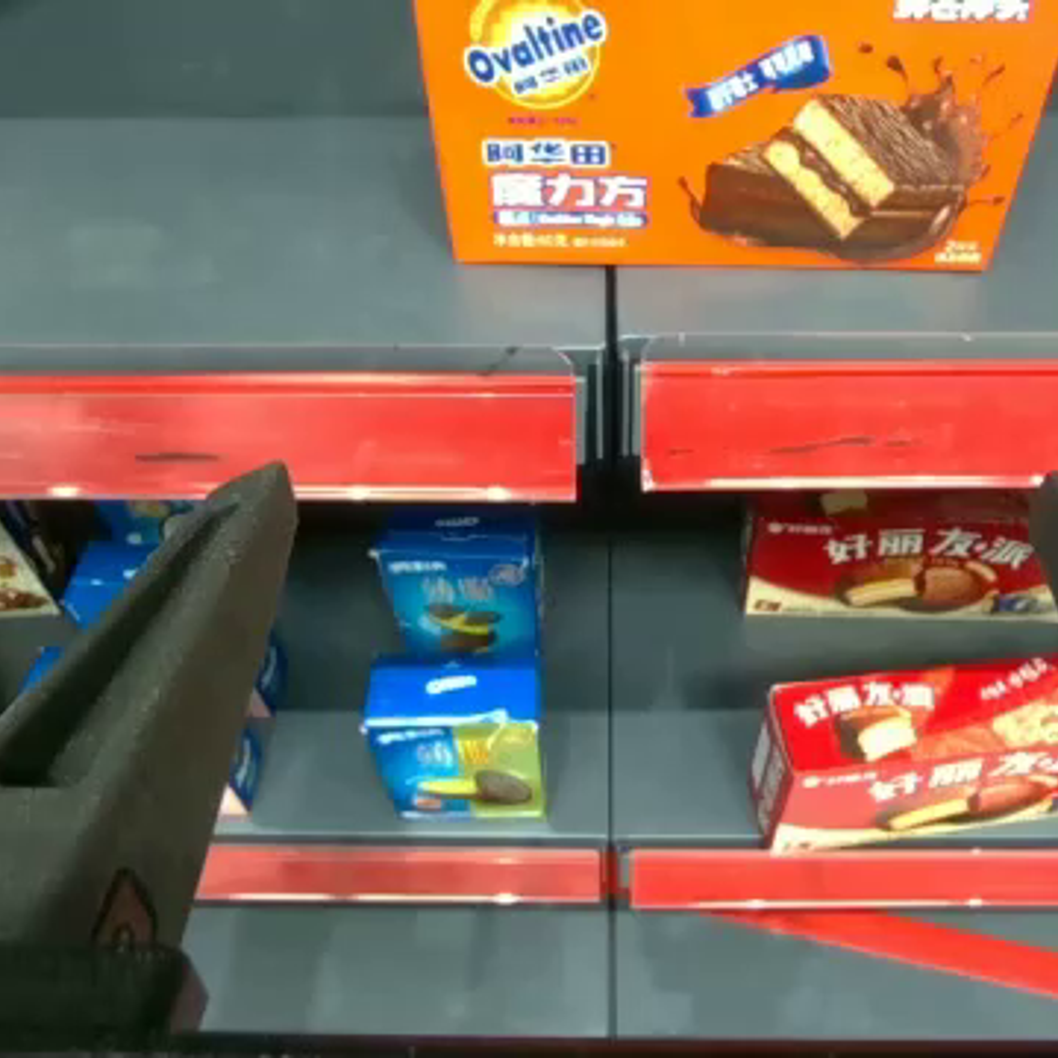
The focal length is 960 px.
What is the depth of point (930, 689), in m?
0.555
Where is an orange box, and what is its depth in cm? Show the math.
Location: (786, 133)
Edges: (436, 135), (1030, 135)
Span in pixels = 1030 - 436 = 594 px
Physical span ~ 17.5 cm
Distance = focal length * physical span / span in pixels = 960 * 17.5 / 594 = 28.3 cm
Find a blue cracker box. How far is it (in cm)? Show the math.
Location: (451, 709)
Edges: (368, 739), (536, 739)
Span in pixels = 536 - 368 = 168 px
Physical span ~ 9.4 cm
Distance = focal length * physical span / span in pixels = 960 * 9.4 / 168 = 53.7 cm
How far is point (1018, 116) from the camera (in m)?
0.275
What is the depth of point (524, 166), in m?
0.298
